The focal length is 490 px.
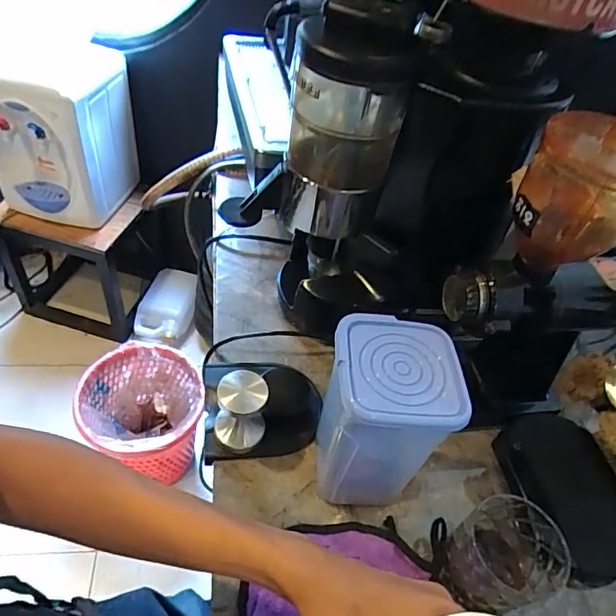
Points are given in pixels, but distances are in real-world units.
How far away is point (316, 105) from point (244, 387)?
347mm

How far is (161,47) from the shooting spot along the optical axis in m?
1.287

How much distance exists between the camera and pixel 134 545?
322 millimetres

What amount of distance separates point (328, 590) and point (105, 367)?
116.6 centimetres

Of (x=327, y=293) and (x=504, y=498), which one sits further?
(x=327, y=293)

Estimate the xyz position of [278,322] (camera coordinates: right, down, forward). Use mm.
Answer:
(-43, 21, 688)

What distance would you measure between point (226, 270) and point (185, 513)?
0.468 m

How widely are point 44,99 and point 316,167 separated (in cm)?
94.8

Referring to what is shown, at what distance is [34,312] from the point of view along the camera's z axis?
5.745ft

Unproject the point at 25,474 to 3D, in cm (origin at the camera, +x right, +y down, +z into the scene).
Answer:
(-18.7, 11.0, 31.4)

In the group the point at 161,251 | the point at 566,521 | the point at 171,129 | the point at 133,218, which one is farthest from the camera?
the point at 161,251

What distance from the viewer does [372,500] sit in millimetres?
521

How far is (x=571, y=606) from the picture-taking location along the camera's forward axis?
0.477 meters

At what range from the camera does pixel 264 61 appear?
866 millimetres

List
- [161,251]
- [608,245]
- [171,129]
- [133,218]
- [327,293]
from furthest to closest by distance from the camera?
[161,251]
[133,218]
[171,129]
[327,293]
[608,245]

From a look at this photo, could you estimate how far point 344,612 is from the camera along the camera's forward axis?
0.951ft

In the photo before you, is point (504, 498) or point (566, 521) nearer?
point (504, 498)

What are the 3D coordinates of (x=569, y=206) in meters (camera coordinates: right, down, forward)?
(0.236, -0.091, 0.449)

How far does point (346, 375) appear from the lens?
39.7cm

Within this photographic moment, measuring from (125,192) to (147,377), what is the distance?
0.595 meters

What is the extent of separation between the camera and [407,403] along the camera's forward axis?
1.279ft

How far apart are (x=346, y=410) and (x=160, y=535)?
16.2 cm

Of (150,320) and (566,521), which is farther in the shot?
(150,320)
